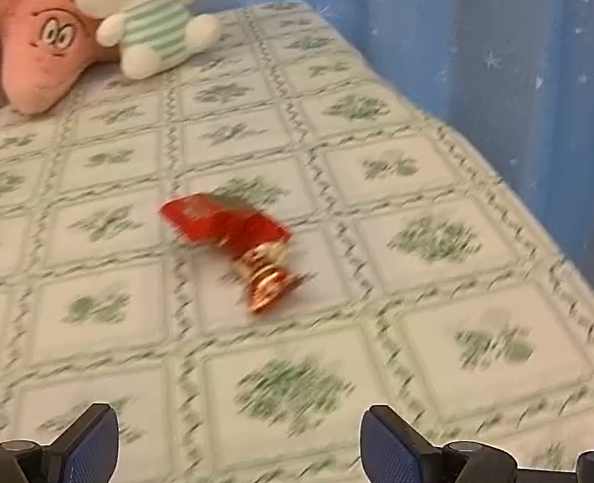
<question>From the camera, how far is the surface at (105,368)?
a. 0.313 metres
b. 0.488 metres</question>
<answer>a.</answer>
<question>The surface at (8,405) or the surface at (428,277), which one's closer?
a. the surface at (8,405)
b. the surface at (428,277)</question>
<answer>a.</answer>
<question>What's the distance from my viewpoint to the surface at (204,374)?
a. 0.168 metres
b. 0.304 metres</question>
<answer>b.</answer>
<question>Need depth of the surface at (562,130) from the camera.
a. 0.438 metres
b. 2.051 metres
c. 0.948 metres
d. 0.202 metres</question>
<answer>c.</answer>
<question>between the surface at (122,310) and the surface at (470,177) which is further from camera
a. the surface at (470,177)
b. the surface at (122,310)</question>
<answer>a.</answer>
